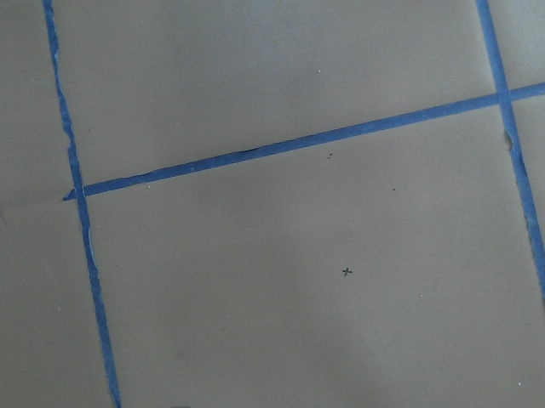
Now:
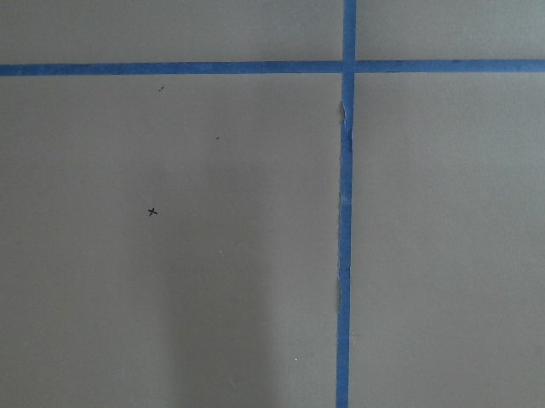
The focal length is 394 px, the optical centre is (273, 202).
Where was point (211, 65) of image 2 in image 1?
[373, 124]
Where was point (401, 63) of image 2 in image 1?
out of view
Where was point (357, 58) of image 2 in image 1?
[510, 88]
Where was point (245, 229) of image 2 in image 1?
[441, 269]
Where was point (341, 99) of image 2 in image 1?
[505, 128]
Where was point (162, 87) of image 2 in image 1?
[330, 154]
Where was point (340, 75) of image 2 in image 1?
[497, 106]
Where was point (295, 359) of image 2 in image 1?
[520, 385]
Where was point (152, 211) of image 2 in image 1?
[346, 271]
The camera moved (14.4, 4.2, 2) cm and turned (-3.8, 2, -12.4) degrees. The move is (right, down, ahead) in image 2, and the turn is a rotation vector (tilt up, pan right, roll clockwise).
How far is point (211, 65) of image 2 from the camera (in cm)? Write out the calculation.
Same point in image 1: (373, 124)
Lens distortion: small
With the camera's turn undone = (373, 124) rotated by (3.8, -2, 12.4) degrees = (377, 120)
Shift in x = 377 - 211 = 166 px
Pixels from centre = 377 - 273 = 104 px
Depth = (focal length · move right - pixels from centre · move ahead) / shift = (394 · 14.4 - 104 · 2) / 166 = (5673.6 - 208) / 166 = 5465.6 / 166 = 32.9 cm
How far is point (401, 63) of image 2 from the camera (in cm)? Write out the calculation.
Same point in image 1: out of view, so can't triangulate
Depth ≈ 32.1 cm
